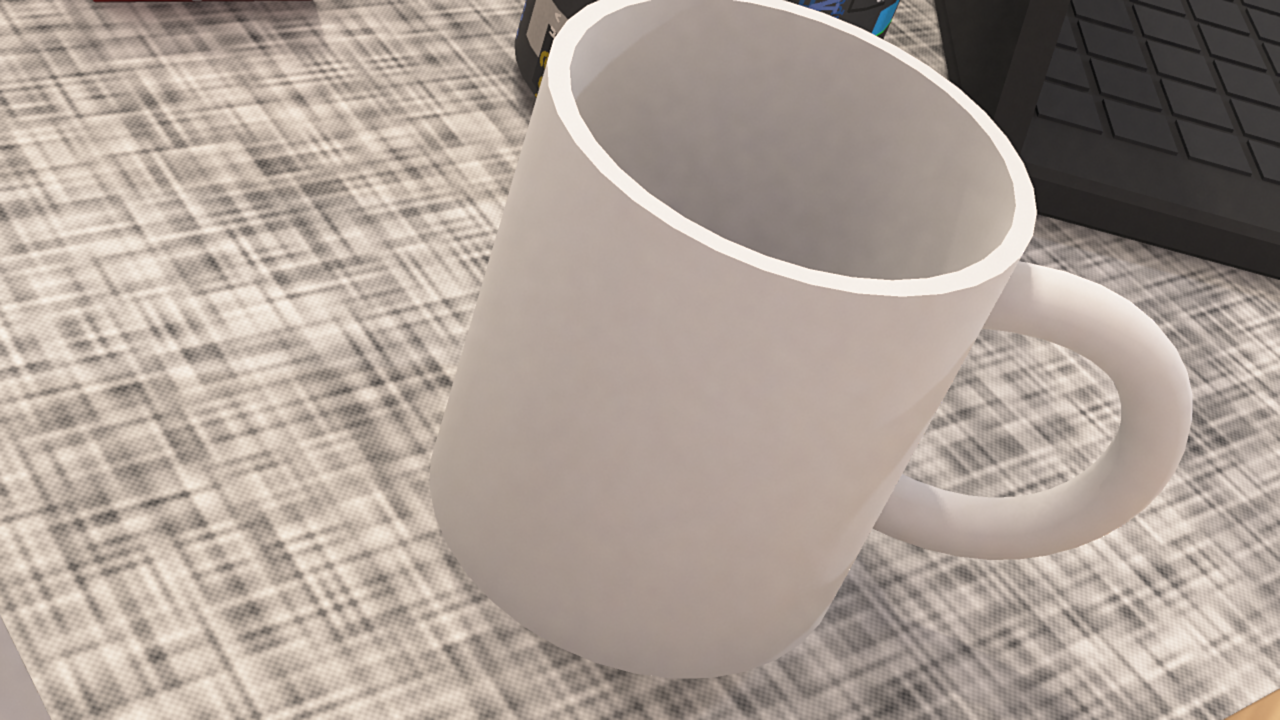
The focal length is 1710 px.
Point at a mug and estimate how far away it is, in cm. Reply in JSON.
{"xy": [737, 384], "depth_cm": 21.5}
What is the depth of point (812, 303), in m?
0.206
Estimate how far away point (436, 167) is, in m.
0.332
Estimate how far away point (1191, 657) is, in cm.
28.9
